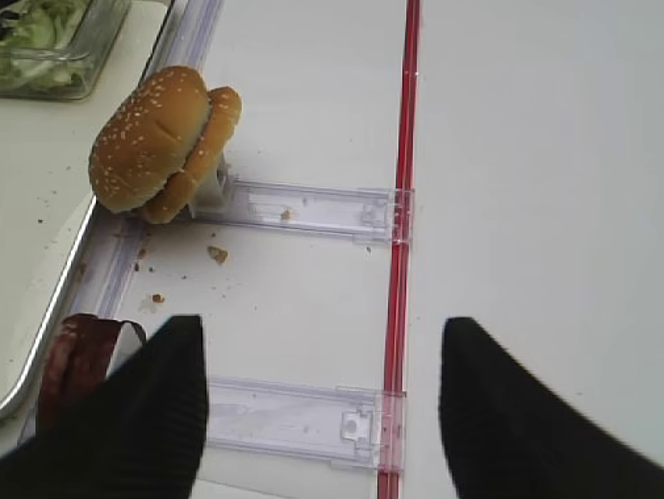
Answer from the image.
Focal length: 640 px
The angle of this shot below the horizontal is 59 degrees.
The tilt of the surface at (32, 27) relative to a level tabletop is 2 degrees.
